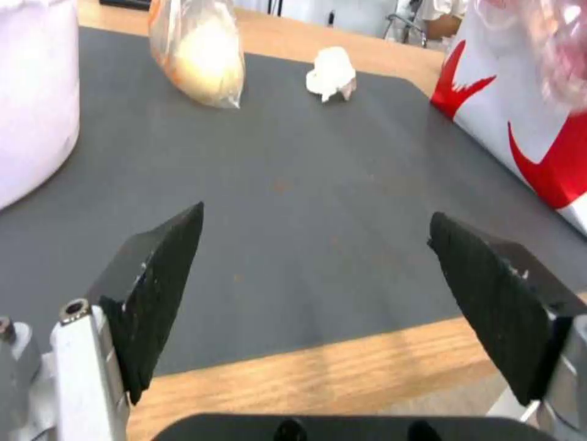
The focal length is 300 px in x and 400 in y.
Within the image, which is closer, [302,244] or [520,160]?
[302,244]

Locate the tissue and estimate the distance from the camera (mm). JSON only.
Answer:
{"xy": [331, 74], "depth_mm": 383}

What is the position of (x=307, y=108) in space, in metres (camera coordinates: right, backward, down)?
(0.020, -0.377, -0.109)

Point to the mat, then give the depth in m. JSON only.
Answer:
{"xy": [294, 202], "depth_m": 0.251}

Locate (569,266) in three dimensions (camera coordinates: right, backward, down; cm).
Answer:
(26.1, -27.6, 3.1)

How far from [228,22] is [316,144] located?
0.135 meters

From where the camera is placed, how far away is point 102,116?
27.3 centimetres

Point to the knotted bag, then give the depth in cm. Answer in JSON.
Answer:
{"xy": [199, 52], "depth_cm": 28.8}

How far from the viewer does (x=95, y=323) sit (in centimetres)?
7.2

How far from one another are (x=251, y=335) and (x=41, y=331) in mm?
100

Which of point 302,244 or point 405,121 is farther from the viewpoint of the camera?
point 405,121

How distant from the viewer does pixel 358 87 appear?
1.508 ft

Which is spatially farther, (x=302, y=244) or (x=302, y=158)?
(x=302, y=158)

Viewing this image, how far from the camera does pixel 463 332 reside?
197 millimetres

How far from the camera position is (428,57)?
75.6 cm

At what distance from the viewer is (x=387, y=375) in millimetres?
167

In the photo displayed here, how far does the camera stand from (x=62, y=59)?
19.6 centimetres

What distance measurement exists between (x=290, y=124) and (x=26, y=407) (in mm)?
300

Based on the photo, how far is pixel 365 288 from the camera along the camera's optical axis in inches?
8.10

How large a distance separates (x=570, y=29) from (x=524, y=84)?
63 millimetres
